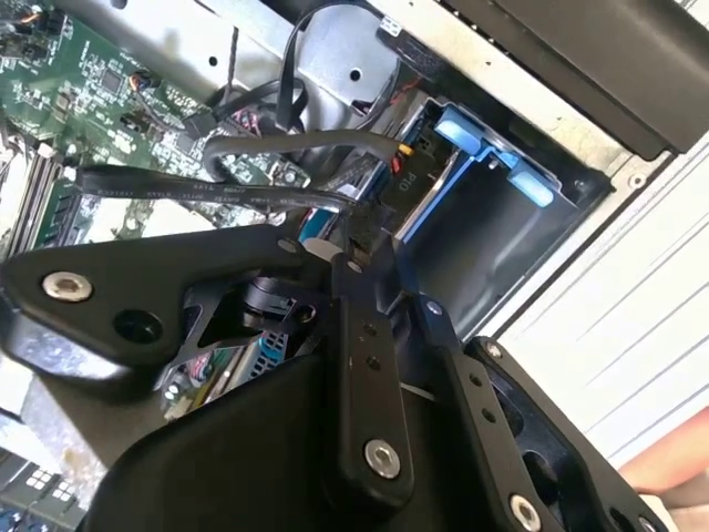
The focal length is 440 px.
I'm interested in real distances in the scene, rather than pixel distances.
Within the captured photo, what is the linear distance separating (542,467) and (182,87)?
30.0 cm

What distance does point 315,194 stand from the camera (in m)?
0.151

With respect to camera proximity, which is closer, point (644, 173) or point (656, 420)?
point (644, 173)

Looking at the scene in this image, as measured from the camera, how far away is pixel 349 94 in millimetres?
202

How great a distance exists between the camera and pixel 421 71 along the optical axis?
160 mm

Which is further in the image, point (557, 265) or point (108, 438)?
point (557, 265)

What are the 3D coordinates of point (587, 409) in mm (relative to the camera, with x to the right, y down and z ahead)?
(207, 127, 383)

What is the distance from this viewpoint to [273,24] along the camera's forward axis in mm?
193

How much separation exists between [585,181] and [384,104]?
0.315 feet

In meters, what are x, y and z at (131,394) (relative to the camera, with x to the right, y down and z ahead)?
(-0.034, 0.020, 0.067)

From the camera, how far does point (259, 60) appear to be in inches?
11.06

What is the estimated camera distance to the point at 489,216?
0.231m

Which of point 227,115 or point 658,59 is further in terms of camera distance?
point 227,115

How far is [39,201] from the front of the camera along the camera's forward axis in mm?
308

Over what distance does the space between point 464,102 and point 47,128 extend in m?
0.293

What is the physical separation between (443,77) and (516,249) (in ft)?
0.260

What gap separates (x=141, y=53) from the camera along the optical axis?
28.7cm
